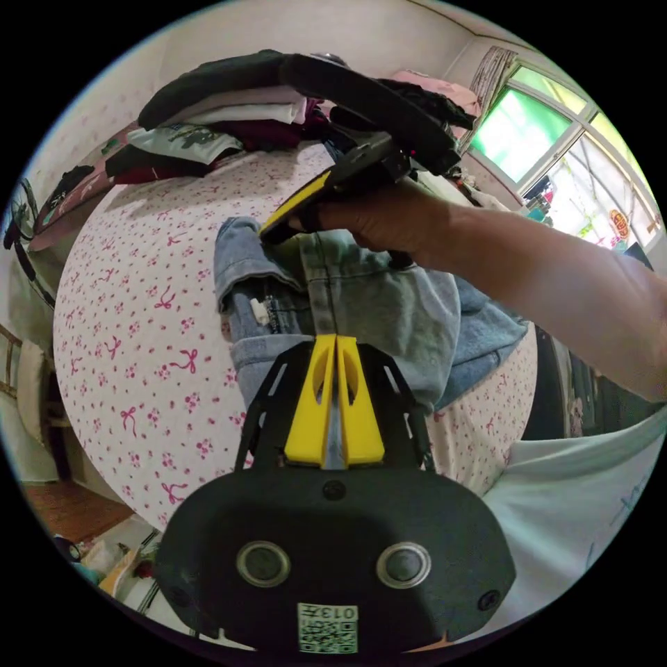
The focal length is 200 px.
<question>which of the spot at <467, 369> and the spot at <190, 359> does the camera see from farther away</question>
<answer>The spot at <467, 369></answer>
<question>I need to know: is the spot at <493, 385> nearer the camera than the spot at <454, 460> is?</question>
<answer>No</answer>
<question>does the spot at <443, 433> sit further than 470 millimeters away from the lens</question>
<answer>No</answer>
